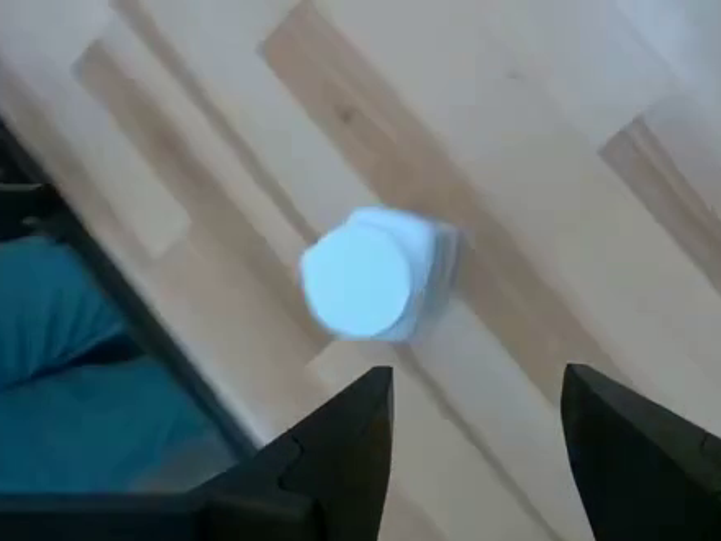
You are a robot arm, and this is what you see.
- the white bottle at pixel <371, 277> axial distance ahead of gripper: 7.1 centimetres
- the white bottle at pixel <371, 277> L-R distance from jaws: left: 2.9 centimetres
